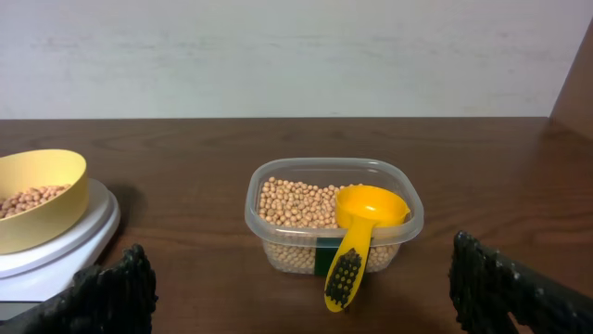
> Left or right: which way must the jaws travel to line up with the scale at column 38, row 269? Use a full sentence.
To line up with the scale, the gripper must shift left.
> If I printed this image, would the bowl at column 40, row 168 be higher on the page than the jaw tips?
Yes.
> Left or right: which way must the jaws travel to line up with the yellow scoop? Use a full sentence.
To line up with the yellow scoop, the gripper must shift right.
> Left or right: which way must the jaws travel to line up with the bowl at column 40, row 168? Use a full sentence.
To line up with the bowl at column 40, row 168, the gripper must shift left.
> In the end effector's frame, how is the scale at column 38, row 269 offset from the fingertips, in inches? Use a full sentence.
In the end effector's own frame, reaching the scale at column 38, row 269 takes a move of 9.0 inches left, 4.9 inches down and 5.1 inches forward.
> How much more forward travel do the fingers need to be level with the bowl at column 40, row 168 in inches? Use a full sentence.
Counting only the direction the gripper points, the bowl at column 40, row 168 is ahead of the jaw tips by 8.5 inches.
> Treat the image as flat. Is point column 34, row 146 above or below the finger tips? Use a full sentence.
In the image, point column 34, row 146 is above the finger tips.
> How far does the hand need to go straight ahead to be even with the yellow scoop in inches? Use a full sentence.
The yellow scoop lies ahead of the gripper tips, along the gripper axis, by 7.2 inches.
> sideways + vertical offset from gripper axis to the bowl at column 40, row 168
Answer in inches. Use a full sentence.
In the end effector's frame, pointing the fingers straight at the bowl at column 40, row 168 calls for a shift of 10.8 inches left and 2.6 inches down.
